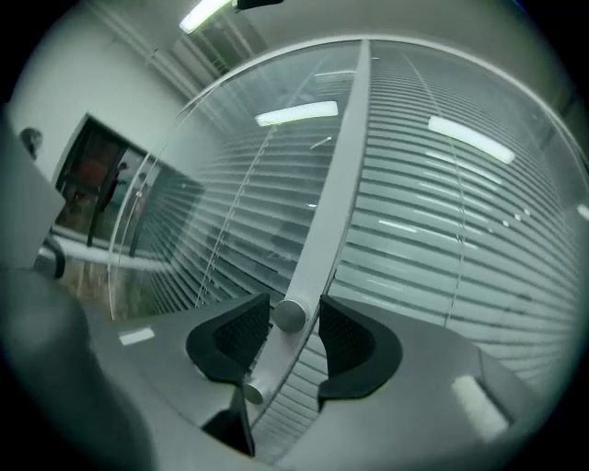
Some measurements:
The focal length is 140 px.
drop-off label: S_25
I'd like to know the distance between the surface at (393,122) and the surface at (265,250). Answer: About 0.274 metres.
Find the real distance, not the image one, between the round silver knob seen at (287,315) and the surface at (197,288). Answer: About 0.196 metres.
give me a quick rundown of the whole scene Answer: Fisheye wrist view of an indoor space, with a gripper's two black fingers in front of glass panels that have horizontal blinds. A pale vertical frame with round knobs runs between the panels, and ceiling lights reflect in the glass. A dark-framed opening is off to the left.
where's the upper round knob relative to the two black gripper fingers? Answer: The upper round knob is between the two black gripper fingers in the view.
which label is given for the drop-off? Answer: S_25
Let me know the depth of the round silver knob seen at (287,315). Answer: About 0.115 metres.
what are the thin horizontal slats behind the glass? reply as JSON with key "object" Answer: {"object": "window blinds"}
